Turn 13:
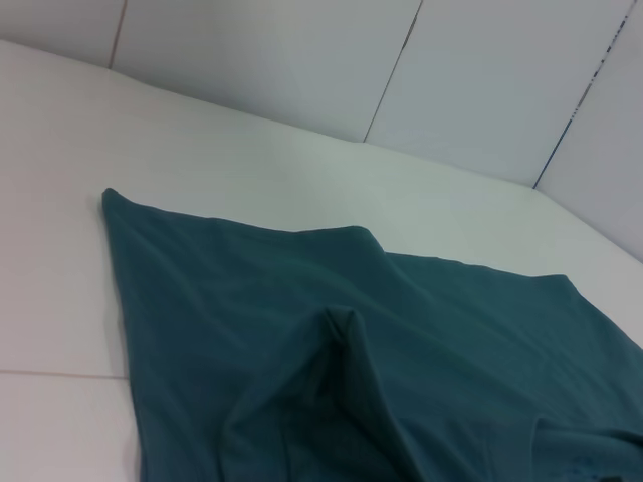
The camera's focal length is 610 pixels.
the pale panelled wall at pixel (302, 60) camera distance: 34 inches
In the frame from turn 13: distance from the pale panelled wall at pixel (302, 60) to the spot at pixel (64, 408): 27 inches
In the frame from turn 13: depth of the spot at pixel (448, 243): 28 inches
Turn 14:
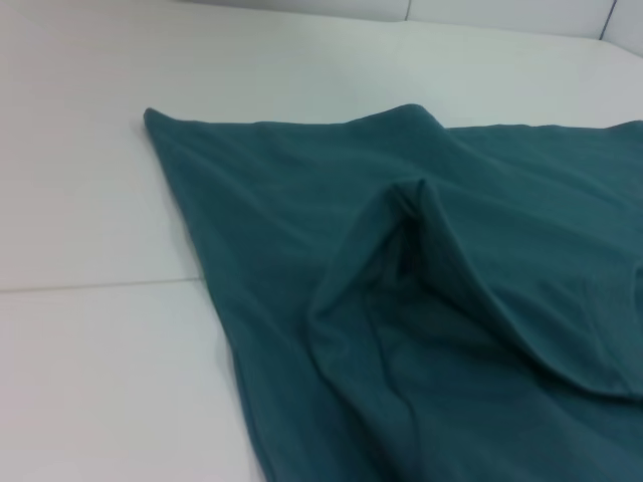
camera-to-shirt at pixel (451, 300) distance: 13 inches
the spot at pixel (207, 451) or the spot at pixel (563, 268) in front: the spot at pixel (207, 451)
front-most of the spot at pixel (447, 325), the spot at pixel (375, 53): the spot at pixel (447, 325)
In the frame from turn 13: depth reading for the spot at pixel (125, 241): 17 inches
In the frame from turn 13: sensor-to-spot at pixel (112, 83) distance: 30 inches
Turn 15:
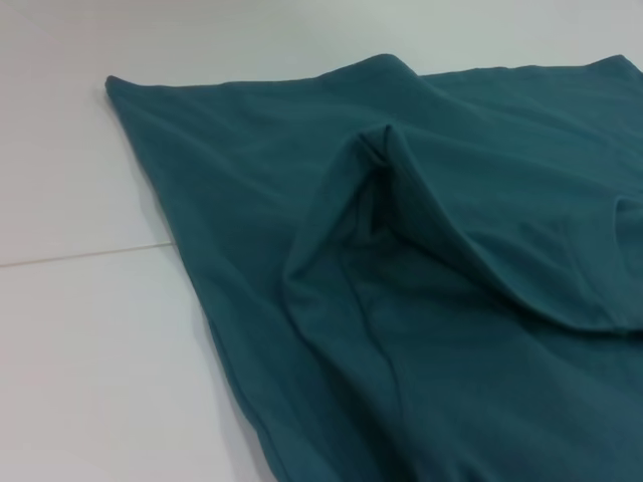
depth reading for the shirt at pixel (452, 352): 11 inches
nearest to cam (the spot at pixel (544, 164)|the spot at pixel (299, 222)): the spot at pixel (299, 222)
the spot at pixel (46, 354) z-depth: 10 inches
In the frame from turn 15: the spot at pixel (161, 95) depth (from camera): 17 inches
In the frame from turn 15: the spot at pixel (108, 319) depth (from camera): 11 inches
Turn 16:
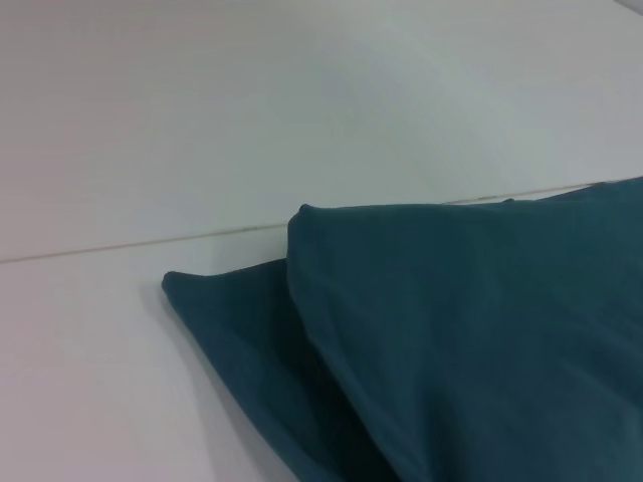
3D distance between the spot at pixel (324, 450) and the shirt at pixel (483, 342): 4 inches
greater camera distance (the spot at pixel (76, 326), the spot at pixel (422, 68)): the spot at pixel (422, 68)
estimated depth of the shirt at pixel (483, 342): 12 inches
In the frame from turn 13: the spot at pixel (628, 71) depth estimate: 40 inches
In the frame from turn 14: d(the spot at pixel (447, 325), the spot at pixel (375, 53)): 20 inches
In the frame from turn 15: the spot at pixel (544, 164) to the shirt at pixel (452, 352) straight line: 8 inches
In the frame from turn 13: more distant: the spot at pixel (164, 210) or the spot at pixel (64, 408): the spot at pixel (164, 210)
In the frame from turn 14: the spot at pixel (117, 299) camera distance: 12 inches
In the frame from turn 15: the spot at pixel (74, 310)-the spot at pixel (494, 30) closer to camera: the spot at pixel (74, 310)
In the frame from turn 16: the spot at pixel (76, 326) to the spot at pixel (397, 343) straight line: 6 inches
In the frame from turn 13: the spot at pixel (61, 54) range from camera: 31 inches
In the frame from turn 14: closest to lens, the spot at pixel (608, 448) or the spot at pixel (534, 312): the spot at pixel (608, 448)
